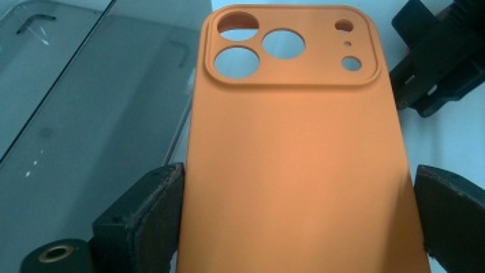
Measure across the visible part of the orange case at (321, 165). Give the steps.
Actual size ≈ 6.6 cm
Opposite edges: (187, 165), (407, 165)
Size in the image = 407 - 187 = 220 px
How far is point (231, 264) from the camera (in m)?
0.079
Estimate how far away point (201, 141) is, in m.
0.091
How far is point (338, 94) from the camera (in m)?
0.099
